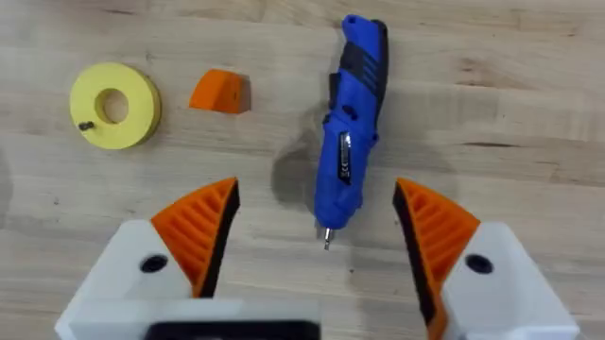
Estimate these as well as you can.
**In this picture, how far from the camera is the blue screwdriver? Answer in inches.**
about 13 inches

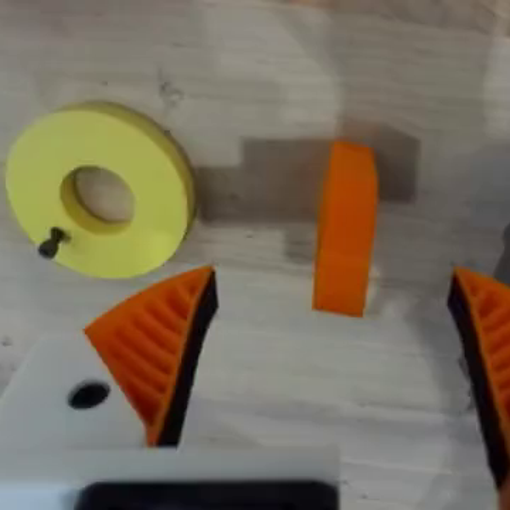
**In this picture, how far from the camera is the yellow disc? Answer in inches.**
about 9 inches

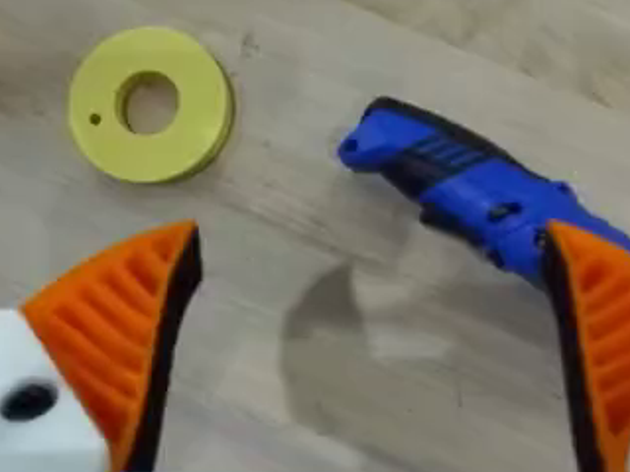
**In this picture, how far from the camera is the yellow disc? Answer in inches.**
about 16 inches

